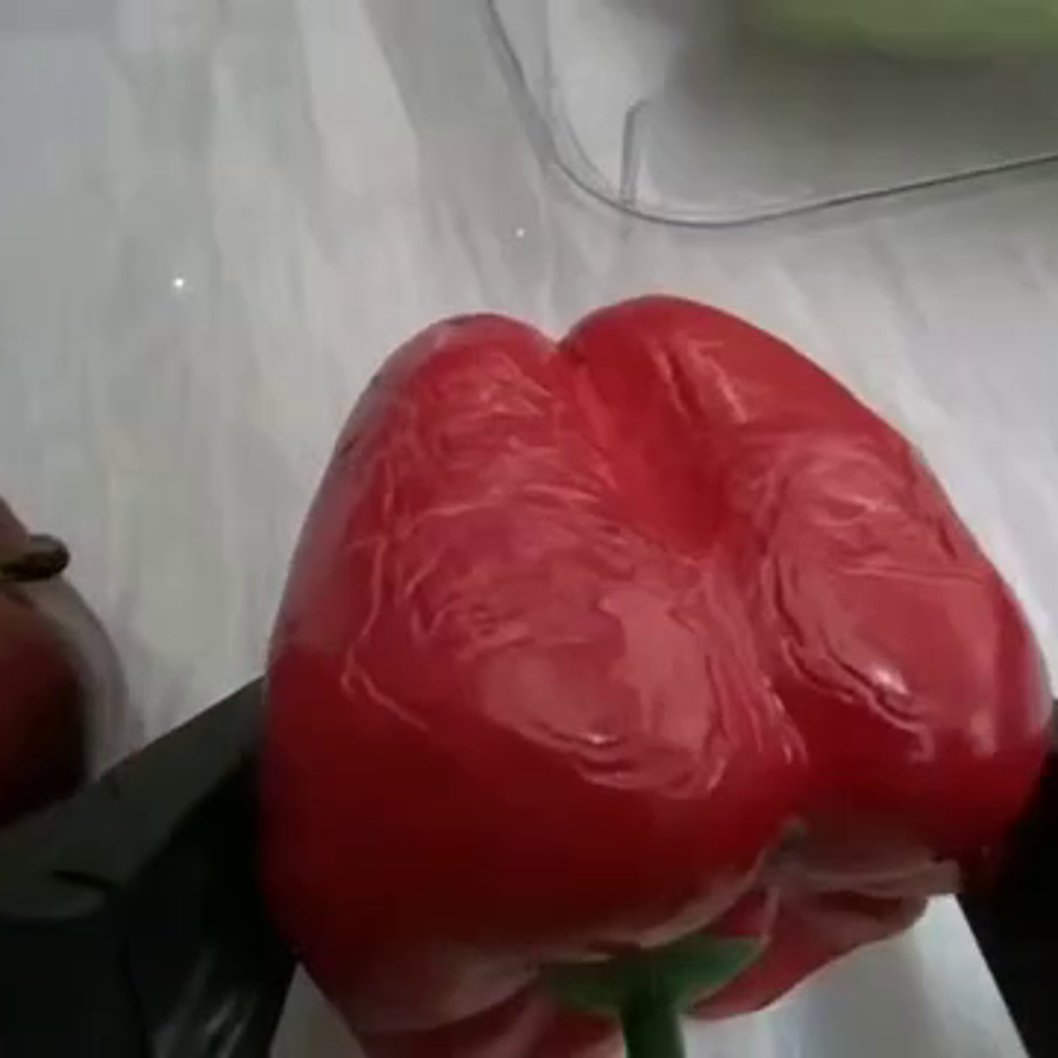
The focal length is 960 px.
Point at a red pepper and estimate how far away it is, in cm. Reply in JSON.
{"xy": [662, 703], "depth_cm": 6.4}
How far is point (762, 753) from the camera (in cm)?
6.5
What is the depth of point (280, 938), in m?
0.085
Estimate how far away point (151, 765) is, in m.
0.077
